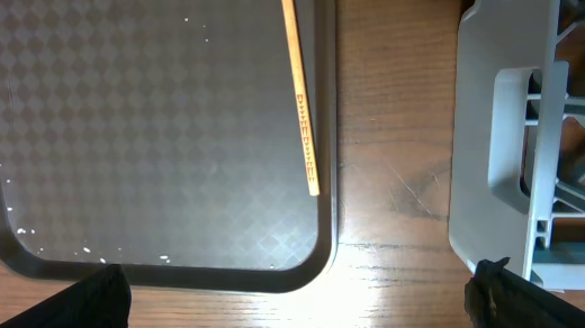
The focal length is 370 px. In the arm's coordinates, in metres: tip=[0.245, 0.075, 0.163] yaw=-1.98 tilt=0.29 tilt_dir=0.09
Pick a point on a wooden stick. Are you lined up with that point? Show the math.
Wooden stick: at (294, 30)
Where the gripper would land: (327, 169)
Offset right in the image ~ -0.024 m
Offset up in the image ~ 0.096 m
Image right, in the arm's axes = (cos(yaw), sin(yaw)) = (cos(-1.98), sin(-1.98)) = (-0.398, -0.917)
Image up, in the arm's axes = (-sin(yaw), cos(yaw)) = (0.917, -0.398)
Move = offset right * image right + offset up * image up = -0.024 * (-0.398, -0.917) + 0.096 * (0.917, -0.398) = (0.098, -0.016) m
Target = tip + move = (0.245, 0.075) + (0.098, -0.016) = (0.343, 0.059) m
Length of the move = sqrt(0.098**2 + (-0.016)**2) = 0.099 m
Lined up (within 0.02 m)? 0.099 >= 0.02, so no
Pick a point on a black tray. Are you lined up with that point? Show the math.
Black tray: at (117, 58)
Where the gripper would land: (327, 169)
Offset right in the image ~ -0.157 m
Offset up in the image ~ 0.079 m
Image right, in the arm's axes = (cos(yaw), sin(yaw)) = (cos(-1.98), sin(-1.98)) = (-0.398, -0.917)
Image up, in the arm's axes = (-sin(yaw), cos(yaw)) = (0.917, -0.398)
Move = offset right * image right + offset up * image up = -0.157 * (-0.398, -0.917) + 0.079 * (0.917, -0.398) = (0.135, 0.113) m
Target = tip + move = (0.245, 0.075) + (0.135, 0.113) = (0.380, 0.188) m
Length of the move = sqrt(0.135**2 + 0.113**2) = 0.176 m
Lined up (within 0.02 m)? 0.176 >= 0.02, so no
